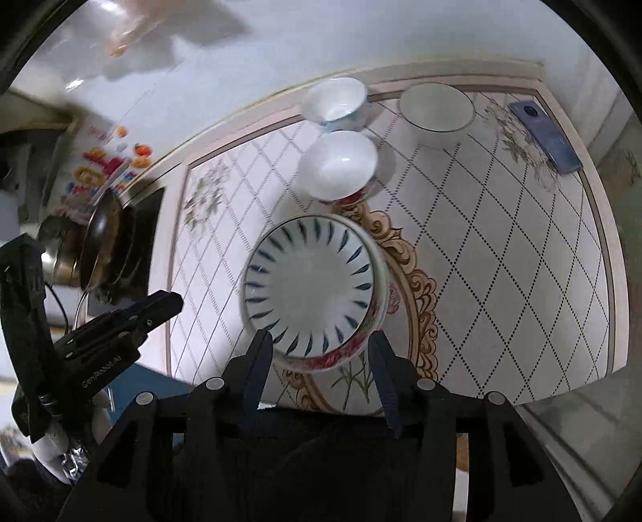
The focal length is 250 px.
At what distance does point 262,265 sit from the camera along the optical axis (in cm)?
34.1

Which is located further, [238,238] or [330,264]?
[238,238]

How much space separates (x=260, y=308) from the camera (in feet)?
1.080

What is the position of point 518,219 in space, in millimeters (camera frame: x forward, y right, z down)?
(244, 262, -69)

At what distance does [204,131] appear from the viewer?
48.6 cm

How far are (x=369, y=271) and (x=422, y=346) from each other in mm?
114

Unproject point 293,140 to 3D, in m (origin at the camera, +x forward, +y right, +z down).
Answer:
(0.413, -0.049, -0.244)

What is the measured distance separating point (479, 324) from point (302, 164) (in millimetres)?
325

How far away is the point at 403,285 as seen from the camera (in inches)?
11.64

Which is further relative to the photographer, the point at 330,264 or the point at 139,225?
the point at 139,225

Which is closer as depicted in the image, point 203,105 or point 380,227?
point 380,227

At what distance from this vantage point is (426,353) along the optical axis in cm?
26.8

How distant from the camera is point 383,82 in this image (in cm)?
36.2

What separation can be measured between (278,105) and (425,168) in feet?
1.089

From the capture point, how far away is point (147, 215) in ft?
1.933

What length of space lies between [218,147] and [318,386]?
55.2 centimetres

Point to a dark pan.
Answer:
(100, 237)

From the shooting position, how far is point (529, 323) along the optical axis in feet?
0.719
